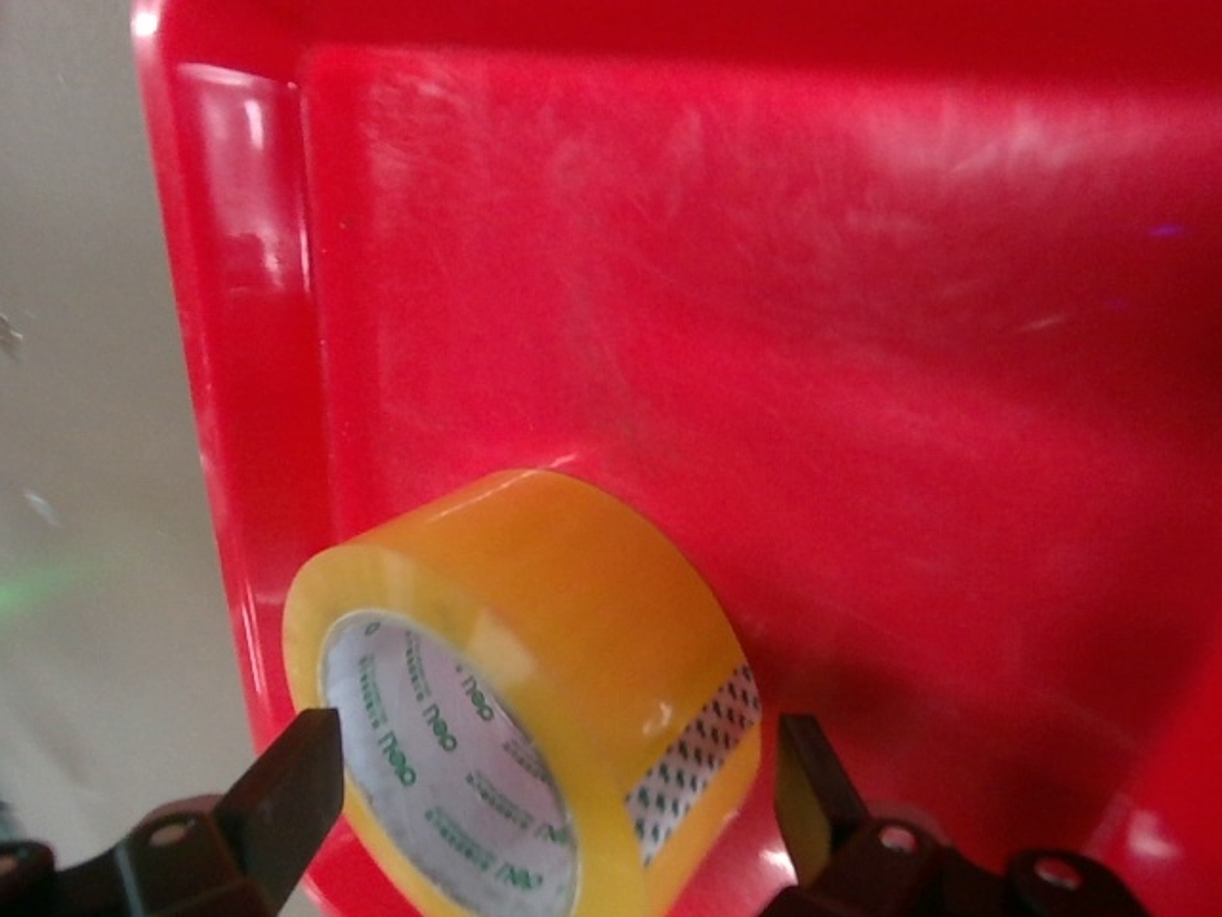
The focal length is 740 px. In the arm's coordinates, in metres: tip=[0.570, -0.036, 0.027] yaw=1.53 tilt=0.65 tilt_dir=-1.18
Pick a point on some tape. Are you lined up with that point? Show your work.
Tape: at (531, 669)
Where the gripper would land if it went straight down: (633, 667)
Gap right in the image ≈ 0.008 m (measured in the arm's xy plane; from this camera angle, the point appears left of the landing spot)
Gap up in the image ≈ 0.032 m
Image right, in the arm's axes = (cos(yaw), sin(yaw)) = (cos(1.53), sin(1.53)) = (0.041, 0.999)
Image up, in the arm's axes = (-sin(yaw), cos(yaw)) = (-0.999, 0.041)
Move = gap right * image right + gap up * image up = 0.008 * (0.041, 0.999) + 0.032 * (-0.999, 0.041) = (-0.032, 0.009) m
New position = tip + move = (0.570, -0.036) + (-0.032, 0.009) = (0.538, -0.027) m
Length of the move = sqrt((-0.032)^2 + 0.009^2) = 0.033 m
Lined up (within 0.02 m)? 0.033 >= 0.02, so no
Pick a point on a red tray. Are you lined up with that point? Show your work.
Red tray: at (842, 281)
Where the gripper would land if it went straight down: (633, 667)
Gap right in the image ≈ 0.043 m
Gap up in the image ≈ 0.098 m
Image right, in the arm's axes = (cos(yaw), sin(yaw)) = (cos(1.53), sin(1.53)) = (0.041, 0.999)
Image up, in the arm's axes = (-sin(yaw), cos(yaw)) = (-0.999, 0.041)
Move = gap right * image right + gap up * image up = 0.043 * (0.041, 0.999) + 0.098 * (-0.999, 0.041) = (-0.096, 0.047) m
New position = tip + move = (0.570, -0.036) + (-0.096, 0.047) = (0.474, 0.011) m
Length of the move = sqrt((-0.096)^2 + 0.047^2) = 0.107 m
Lined up (within 0.02 m)? 0.107 >= 0.02, so no
